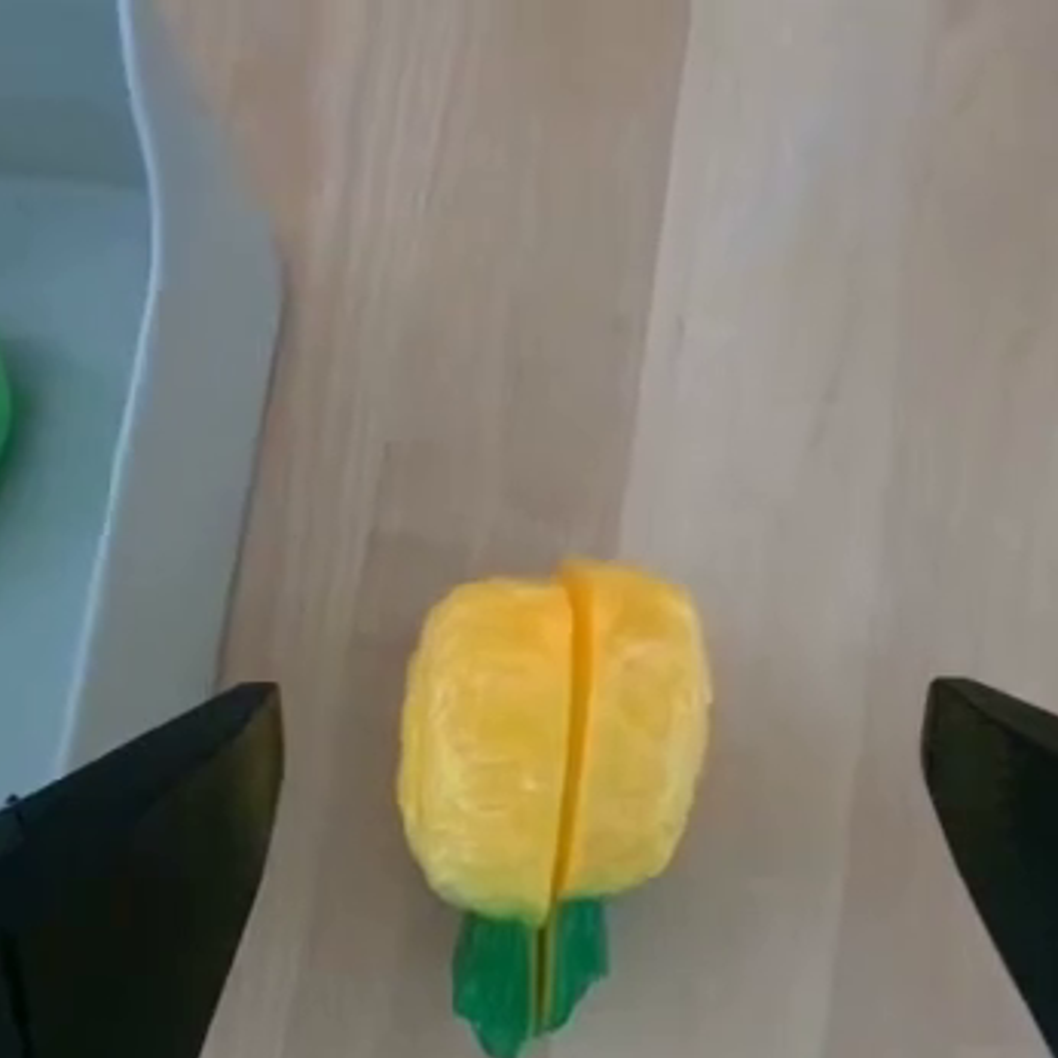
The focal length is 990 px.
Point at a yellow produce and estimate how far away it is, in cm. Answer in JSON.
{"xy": [558, 741], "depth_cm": 13.8}
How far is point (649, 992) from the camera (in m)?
0.173
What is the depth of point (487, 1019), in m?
0.151
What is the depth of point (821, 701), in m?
0.176
